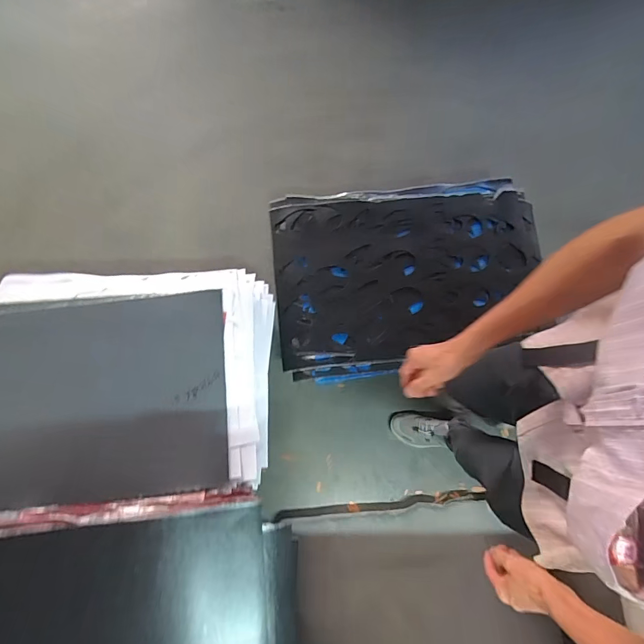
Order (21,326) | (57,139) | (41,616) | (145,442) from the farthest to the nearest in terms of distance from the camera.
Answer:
(57,139), (21,326), (145,442), (41,616)

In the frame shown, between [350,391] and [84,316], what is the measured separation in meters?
0.897

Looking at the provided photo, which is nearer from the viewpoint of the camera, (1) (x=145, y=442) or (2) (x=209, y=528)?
(2) (x=209, y=528)

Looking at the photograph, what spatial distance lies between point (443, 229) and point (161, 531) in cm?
117.9

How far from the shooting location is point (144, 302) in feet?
3.942

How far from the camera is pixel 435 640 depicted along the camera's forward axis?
1175 mm

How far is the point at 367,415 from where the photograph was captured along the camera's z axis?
4.615 feet

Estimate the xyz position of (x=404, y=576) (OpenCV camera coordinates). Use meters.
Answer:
(0.256, 0.794, 1.228)

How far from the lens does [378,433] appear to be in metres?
1.378

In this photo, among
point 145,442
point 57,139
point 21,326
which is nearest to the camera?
point 145,442

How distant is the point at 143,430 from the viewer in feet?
3.441

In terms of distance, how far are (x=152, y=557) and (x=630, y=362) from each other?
2.487ft

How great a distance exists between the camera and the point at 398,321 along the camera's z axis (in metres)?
1.280

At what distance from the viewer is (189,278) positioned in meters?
1.271

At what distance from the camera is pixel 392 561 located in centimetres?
123.8

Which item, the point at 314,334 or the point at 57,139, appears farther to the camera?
the point at 57,139

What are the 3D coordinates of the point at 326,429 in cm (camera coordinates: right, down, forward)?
(1.7, 37.3, 136.6)

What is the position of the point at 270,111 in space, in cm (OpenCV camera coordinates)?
(-21.8, -88.2, 165.6)

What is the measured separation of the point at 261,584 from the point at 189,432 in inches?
18.67

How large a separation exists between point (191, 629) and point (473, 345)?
2.157ft

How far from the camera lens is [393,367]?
1252 mm

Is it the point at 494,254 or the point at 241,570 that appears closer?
the point at 241,570

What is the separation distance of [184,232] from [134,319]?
611mm
